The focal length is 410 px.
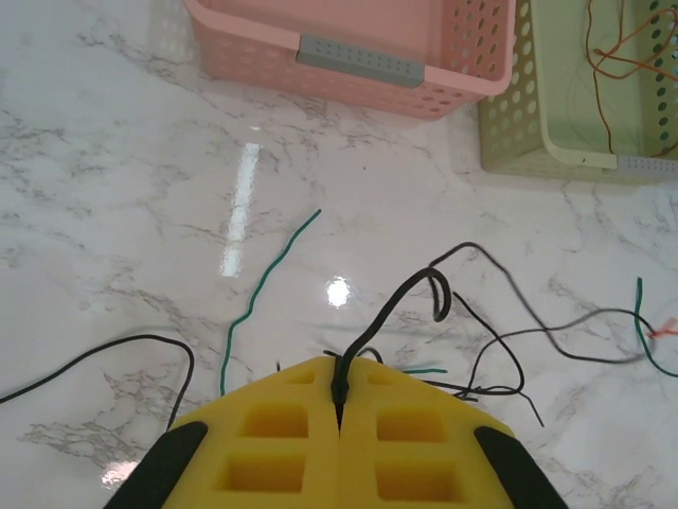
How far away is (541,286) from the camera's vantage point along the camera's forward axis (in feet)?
1.202

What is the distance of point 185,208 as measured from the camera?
28.8 cm

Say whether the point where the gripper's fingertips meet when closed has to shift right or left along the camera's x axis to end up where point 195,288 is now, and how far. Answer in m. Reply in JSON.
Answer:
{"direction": "left", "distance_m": 0.099}

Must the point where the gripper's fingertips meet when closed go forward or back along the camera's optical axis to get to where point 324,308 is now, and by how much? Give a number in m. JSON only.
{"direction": "forward", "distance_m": 0.214}

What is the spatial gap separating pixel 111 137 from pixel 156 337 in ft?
0.455

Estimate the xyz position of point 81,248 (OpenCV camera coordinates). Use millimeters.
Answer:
(-167, -3, 268)

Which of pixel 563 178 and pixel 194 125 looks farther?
pixel 563 178

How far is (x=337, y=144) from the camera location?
0.324 meters

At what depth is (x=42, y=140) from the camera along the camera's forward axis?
267mm

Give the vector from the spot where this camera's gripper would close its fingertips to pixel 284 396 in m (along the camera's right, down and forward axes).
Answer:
(-0.010, -0.005, -0.022)

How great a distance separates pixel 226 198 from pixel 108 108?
0.323 ft

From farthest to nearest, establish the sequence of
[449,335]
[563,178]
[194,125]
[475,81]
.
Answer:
[563,178], [449,335], [194,125], [475,81]

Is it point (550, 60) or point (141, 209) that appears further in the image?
point (550, 60)

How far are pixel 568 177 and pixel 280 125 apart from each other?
25.6cm

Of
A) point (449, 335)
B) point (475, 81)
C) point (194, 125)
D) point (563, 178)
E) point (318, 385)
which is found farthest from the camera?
point (563, 178)

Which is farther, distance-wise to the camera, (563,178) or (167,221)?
(563,178)

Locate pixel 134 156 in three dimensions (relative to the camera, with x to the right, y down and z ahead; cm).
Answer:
(-13.9, -6.7, 28.2)

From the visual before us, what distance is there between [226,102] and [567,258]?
32.4cm

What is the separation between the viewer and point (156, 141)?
286 mm

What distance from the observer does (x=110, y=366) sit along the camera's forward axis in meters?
0.266

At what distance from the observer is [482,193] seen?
0.357 m

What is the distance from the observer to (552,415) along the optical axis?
358 millimetres

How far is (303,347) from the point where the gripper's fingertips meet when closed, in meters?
0.213

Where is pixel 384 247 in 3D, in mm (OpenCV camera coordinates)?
(37, -5, 327)

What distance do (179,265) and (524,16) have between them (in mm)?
302

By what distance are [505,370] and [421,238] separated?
135 mm

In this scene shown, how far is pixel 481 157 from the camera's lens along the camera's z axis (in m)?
0.358
